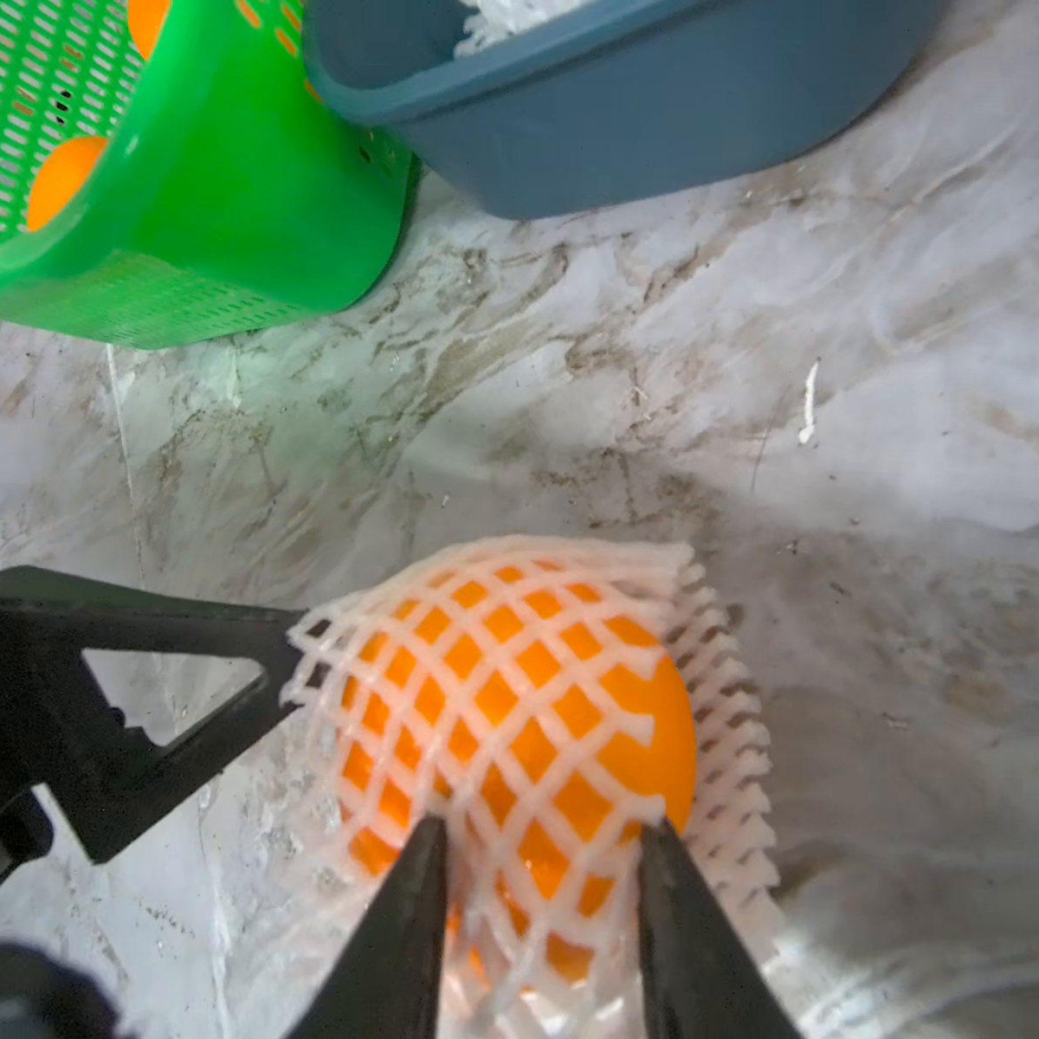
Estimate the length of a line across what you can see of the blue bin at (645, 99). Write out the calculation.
True size ~ 12.6 cm
Edge pixels: (334, 109), (866, 109)
Size in the image = 866 - 334 = 532 px
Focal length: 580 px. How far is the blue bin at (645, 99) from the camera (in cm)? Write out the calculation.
Distance = focal length * true size / size in the image = 580 * 12.6 / 532 = 13.7 cm
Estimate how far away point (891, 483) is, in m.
0.126
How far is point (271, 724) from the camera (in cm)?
13.6
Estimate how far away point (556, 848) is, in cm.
8.6
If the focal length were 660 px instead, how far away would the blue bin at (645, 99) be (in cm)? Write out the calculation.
Distance = focal length * true size / size in the image = 660 * 12.6 / 532 = 15.6 cm
